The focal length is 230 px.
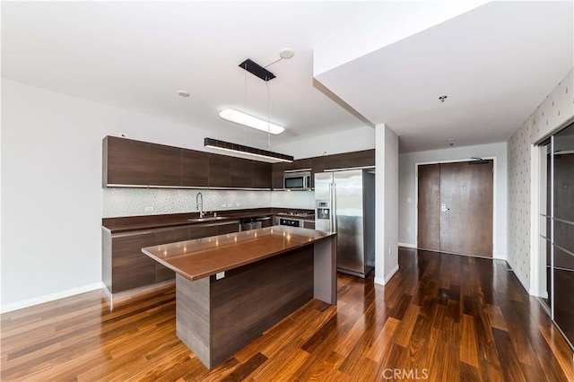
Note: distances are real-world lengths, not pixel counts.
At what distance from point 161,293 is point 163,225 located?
939 millimetres

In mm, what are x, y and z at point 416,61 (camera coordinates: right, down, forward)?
(1037, -1037, 1825)

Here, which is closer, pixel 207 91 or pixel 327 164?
pixel 207 91

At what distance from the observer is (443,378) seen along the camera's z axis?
67.1 inches

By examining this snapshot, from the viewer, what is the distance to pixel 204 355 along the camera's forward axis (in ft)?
6.14

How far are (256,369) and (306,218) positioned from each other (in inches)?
116

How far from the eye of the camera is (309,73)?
2.53 metres

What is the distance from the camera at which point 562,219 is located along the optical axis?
231 centimetres

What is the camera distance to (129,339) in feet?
7.11

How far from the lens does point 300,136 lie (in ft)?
17.2

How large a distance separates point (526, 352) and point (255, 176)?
15.1 ft

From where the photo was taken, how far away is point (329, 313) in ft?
8.64

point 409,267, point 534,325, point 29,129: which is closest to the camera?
point 534,325

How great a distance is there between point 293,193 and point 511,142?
14.4 ft

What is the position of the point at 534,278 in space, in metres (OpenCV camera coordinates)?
(3.27, 1.15, 3.01)

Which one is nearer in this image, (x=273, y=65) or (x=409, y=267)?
(x=273, y=65)

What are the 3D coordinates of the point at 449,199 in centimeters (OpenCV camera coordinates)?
(383, 20, 537)

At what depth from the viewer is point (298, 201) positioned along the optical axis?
18.2ft

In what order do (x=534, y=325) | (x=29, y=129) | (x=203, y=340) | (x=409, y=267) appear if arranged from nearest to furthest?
(x=203, y=340)
(x=534, y=325)
(x=29, y=129)
(x=409, y=267)

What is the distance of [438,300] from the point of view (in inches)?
115

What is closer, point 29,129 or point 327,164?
point 29,129

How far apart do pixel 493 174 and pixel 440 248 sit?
1979 mm

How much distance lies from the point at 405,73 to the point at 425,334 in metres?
2.47
